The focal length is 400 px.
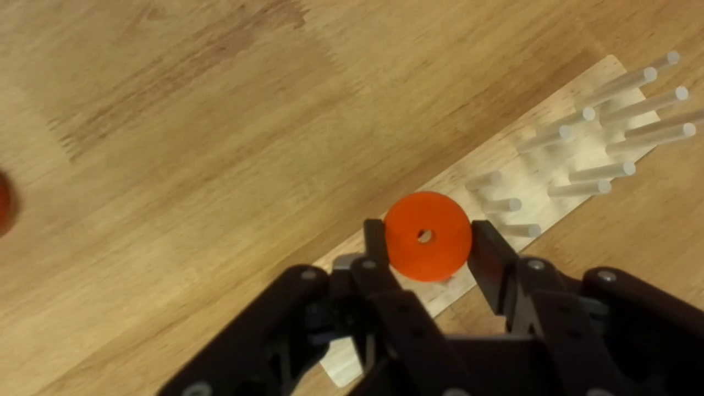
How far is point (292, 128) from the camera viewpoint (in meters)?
0.202

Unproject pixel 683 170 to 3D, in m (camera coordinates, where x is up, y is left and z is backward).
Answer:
(0.017, -0.186, -0.227)

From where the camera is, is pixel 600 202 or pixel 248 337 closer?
pixel 248 337

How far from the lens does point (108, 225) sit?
187mm

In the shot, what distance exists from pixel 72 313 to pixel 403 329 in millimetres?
167

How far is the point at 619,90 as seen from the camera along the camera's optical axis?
178 mm

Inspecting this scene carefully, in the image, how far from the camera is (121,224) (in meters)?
0.188

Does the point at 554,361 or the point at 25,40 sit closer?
the point at 554,361

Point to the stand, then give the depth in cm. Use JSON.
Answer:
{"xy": [542, 173], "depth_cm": 19.9}

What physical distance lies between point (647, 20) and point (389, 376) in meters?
0.261

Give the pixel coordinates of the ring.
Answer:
(429, 258)

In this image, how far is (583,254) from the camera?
0.706 feet

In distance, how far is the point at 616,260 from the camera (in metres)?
0.217

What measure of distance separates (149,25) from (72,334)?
0.489 feet

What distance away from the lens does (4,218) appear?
181 mm

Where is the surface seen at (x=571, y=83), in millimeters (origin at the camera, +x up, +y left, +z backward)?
(60, -111, -207)

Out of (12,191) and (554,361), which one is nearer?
(554,361)

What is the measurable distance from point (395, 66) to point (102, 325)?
0.616 ft

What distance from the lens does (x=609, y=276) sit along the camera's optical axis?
11.7 cm
